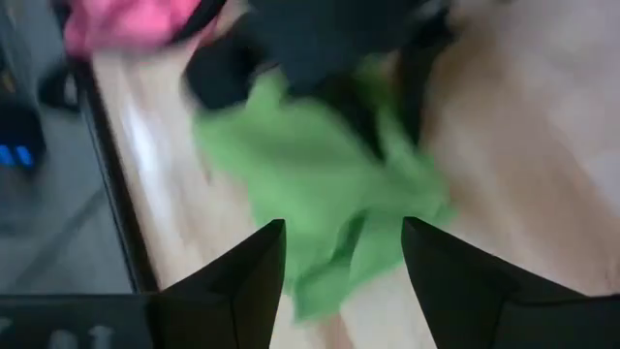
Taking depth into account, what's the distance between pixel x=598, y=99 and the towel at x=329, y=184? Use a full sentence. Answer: The actual distance between pixel x=598, y=99 and the towel at x=329, y=184 is close to 157 mm.
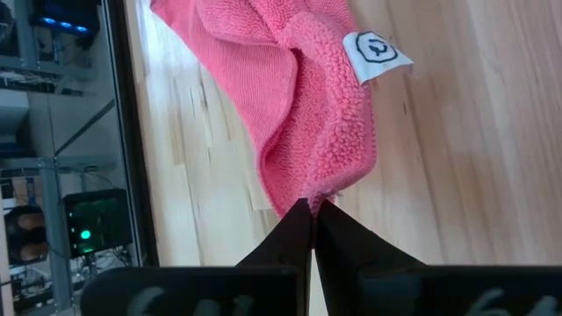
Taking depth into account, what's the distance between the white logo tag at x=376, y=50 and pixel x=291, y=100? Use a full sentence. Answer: The actual distance between the white logo tag at x=376, y=50 and pixel x=291, y=100 is close to 57 mm.
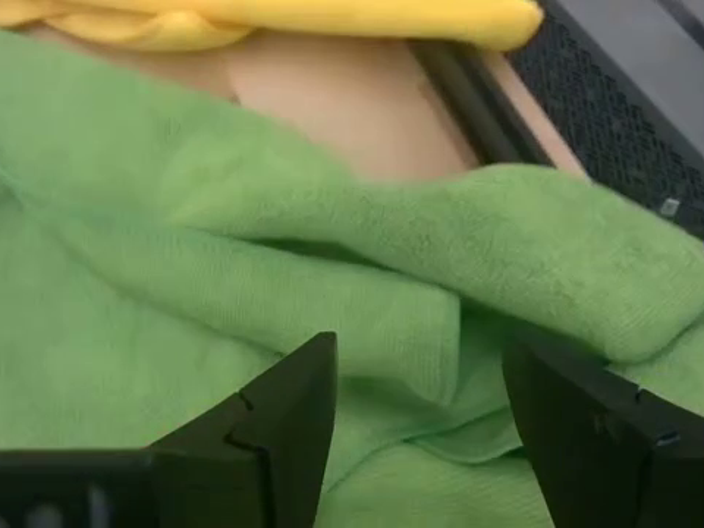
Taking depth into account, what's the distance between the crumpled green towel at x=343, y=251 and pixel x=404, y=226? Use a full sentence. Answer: The actual distance between the crumpled green towel at x=343, y=251 and pixel x=404, y=226 is close to 23 mm.
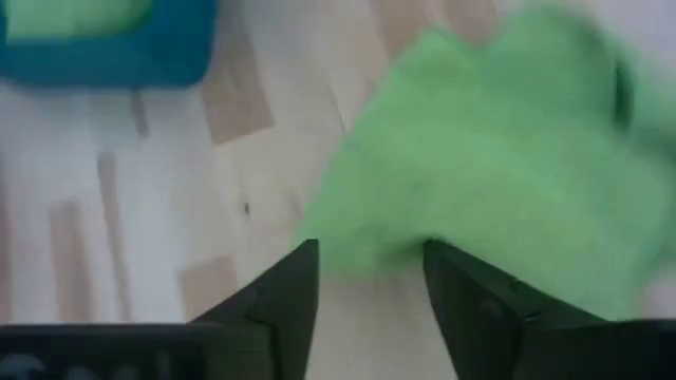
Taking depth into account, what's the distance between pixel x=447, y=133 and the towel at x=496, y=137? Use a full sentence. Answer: The actual distance between pixel x=447, y=133 and the towel at x=496, y=137 is close to 25 mm.
